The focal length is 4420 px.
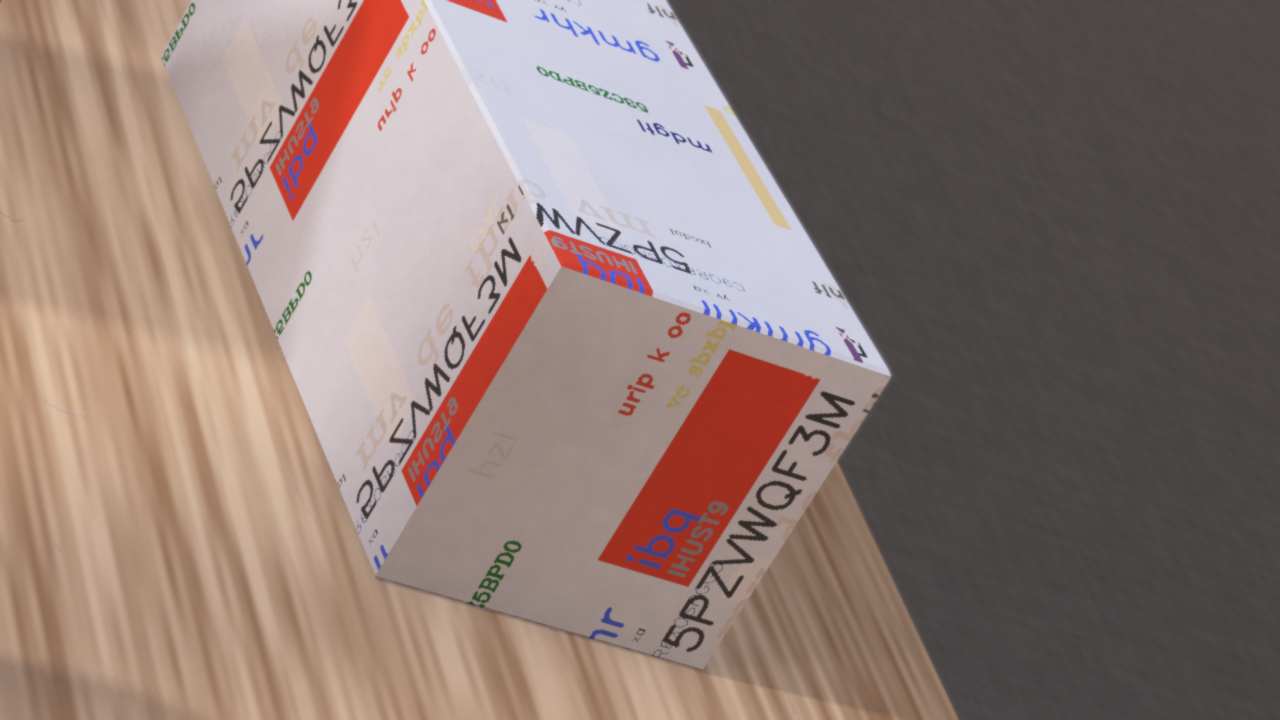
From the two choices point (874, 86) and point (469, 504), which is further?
point (874, 86)

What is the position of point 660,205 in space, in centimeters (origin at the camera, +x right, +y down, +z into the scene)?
(0.4, -2.9, 82.1)

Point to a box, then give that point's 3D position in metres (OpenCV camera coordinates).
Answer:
(531, 299), at (-0.019, -0.011, 0.780)

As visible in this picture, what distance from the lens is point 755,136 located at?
3.184m

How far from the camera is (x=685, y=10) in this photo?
333.5 cm

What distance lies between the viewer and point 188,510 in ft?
2.584

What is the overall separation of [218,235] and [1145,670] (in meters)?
1.909

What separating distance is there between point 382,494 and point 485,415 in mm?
31

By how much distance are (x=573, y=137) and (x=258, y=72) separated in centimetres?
10.2

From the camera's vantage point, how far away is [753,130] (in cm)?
319.3

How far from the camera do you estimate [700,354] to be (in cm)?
79.5

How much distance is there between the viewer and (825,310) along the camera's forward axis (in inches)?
32.25

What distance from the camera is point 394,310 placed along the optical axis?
0.824 metres

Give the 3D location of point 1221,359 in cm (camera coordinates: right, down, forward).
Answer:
(43.4, 0.0, 330.0)

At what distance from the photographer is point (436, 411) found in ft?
2.621

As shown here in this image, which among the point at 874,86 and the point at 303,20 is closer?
the point at 303,20

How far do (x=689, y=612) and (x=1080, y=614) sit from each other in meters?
1.958

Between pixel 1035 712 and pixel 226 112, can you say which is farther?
pixel 1035 712
